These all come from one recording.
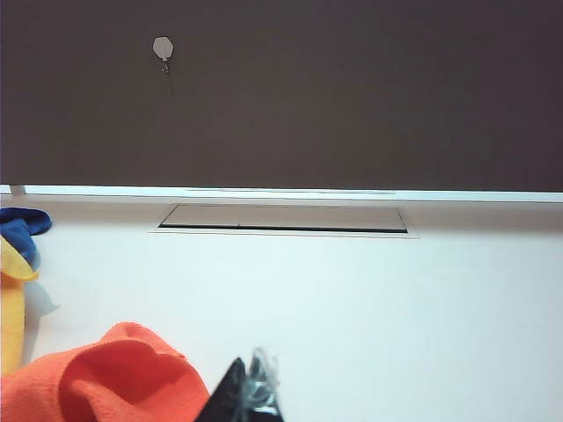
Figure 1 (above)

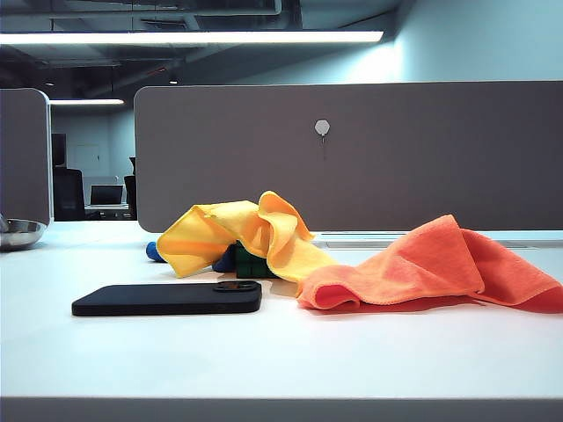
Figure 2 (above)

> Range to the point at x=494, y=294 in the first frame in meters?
0.436
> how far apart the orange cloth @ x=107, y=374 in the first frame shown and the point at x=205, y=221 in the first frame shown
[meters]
0.369
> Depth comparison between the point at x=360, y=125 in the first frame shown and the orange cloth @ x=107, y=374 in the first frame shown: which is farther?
point at x=360, y=125 in the first frame shown
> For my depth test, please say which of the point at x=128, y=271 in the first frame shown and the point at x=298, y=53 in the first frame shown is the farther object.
point at x=298, y=53 in the first frame shown
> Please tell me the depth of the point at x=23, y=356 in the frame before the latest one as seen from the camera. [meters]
0.355
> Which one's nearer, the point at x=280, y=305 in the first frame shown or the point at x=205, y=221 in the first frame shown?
point at x=280, y=305 in the first frame shown
